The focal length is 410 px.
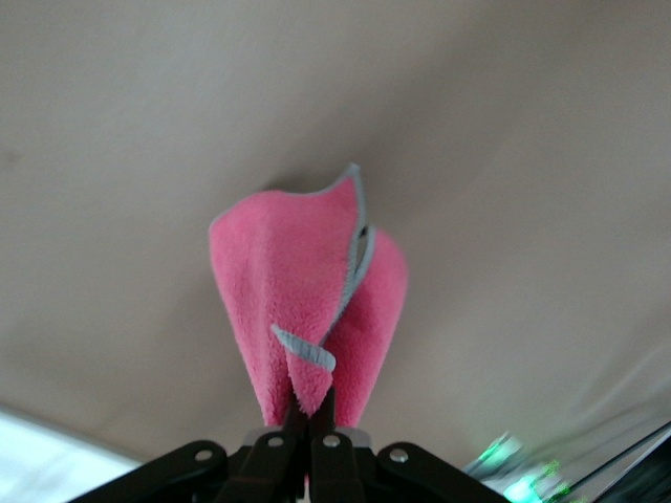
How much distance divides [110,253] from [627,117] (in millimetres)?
541

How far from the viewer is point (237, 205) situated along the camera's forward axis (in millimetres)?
368

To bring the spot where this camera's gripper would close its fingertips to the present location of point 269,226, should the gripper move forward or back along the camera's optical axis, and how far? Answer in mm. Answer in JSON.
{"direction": "forward", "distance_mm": 46}

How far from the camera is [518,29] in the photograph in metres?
0.378

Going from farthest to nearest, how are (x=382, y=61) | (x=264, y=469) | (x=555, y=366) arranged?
1. (x=555, y=366)
2. (x=382, y=61)
3. (x=264, y=469)

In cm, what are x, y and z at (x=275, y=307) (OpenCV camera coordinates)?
(-2.5, 2.0, 16.1)

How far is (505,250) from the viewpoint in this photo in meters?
0.455

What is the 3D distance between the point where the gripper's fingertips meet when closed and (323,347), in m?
0.025

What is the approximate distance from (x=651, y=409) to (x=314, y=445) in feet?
2.265

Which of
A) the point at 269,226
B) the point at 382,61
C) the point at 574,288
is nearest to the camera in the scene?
the point at 269,226

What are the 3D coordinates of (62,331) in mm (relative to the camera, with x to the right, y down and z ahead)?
(-263, 72, 383)

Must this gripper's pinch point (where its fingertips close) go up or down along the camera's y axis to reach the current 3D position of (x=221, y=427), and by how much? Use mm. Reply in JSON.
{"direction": "down", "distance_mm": 129}

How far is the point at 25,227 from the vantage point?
348mm

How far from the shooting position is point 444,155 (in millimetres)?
404

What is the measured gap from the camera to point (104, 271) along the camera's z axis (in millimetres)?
374

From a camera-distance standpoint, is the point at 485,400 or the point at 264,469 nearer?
the point at 264,469

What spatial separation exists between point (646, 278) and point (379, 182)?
0.380m

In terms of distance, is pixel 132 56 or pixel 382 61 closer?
pixel 132 56

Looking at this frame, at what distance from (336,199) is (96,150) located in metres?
0.207

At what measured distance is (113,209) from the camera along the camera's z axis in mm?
358

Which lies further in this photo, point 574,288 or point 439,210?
point 574,288

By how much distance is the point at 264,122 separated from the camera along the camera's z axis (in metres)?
0.361

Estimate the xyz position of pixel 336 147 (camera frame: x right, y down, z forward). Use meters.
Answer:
(-0.003, -0.102, 0.380)

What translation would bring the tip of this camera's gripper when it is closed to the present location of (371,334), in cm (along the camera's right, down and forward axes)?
(2.5, -2.7, 2.0)

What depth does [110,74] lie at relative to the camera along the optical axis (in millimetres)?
325

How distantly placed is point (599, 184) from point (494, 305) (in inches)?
7.00

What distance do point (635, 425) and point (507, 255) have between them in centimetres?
38.3
